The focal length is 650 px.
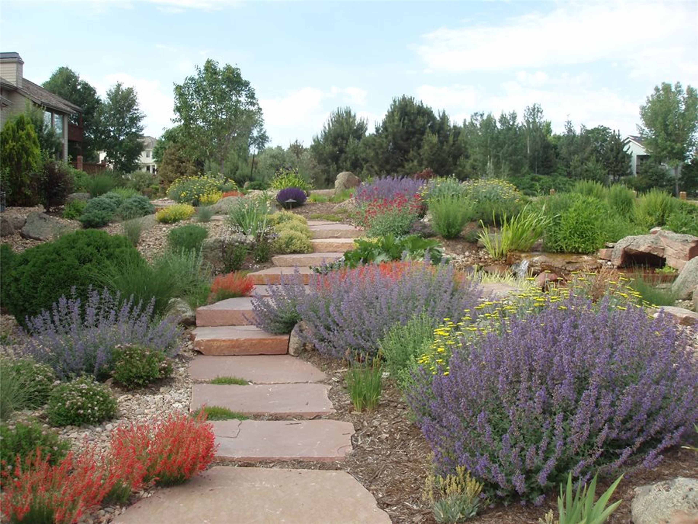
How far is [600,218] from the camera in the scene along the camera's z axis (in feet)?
33.3

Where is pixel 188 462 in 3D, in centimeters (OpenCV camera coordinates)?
(-78, 97, 315)

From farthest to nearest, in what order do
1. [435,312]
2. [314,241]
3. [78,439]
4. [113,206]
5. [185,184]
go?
[185,184], [113,206], [314,241], [435,312], [78,439]

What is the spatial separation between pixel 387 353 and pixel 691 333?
200 centimetres

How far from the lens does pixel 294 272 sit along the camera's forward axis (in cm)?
655

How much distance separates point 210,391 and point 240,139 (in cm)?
2257

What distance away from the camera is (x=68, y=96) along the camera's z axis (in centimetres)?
4234

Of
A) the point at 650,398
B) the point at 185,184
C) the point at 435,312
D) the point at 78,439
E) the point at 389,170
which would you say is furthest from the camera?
the point at 389,170

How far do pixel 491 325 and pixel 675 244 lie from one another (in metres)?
6.70

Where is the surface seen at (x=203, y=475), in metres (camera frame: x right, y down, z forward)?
(-0.76, 1.11, 3.38)

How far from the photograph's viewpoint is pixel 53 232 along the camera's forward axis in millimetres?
10867

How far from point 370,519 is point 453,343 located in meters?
1.25

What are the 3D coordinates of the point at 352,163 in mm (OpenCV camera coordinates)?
(166, -4414, 28984)

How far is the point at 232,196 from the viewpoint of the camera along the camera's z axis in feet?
46.6

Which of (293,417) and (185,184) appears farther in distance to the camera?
(185,184)

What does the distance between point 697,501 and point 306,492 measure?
1712 mm

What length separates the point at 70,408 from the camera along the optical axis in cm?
396

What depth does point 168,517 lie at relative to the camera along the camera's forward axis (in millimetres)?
2928

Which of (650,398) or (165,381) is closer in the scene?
(650,398)

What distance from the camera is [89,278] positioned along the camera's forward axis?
614cm

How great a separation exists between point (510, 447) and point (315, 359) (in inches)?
114

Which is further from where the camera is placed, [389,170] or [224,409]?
[389,170]

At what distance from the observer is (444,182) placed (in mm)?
12484
